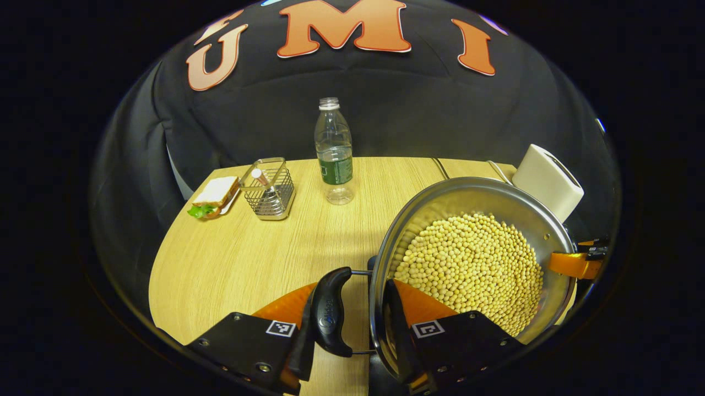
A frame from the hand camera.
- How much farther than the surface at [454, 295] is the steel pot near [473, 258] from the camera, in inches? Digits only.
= 1.1
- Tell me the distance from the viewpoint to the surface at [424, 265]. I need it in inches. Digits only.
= 6.5
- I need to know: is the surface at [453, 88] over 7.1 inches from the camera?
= yes
